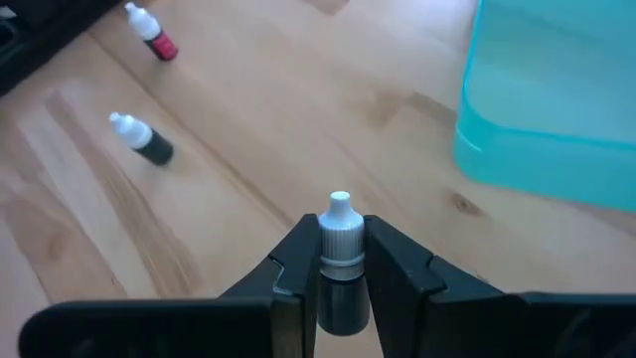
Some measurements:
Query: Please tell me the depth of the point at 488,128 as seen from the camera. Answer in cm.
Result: ~13.8 centimeters.
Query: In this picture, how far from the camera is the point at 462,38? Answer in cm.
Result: ~22.4 centimeters.
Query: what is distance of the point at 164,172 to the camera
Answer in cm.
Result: ~23.0 centimeters.
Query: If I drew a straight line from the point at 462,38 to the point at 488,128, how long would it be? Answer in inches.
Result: ~4.7 inches.
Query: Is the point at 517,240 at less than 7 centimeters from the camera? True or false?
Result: False.
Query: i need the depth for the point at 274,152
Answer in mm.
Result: ~218 millimeters.
